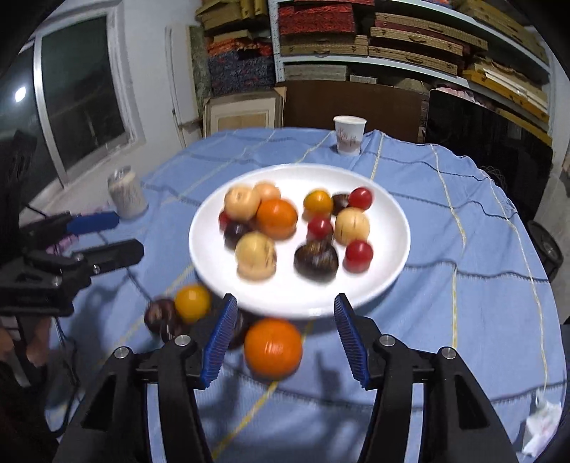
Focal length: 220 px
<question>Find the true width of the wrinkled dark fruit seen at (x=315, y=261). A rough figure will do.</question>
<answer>That'd be about 4 cm.</answer>
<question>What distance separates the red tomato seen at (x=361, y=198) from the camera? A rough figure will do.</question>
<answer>I'd say 25 cm.</answer>
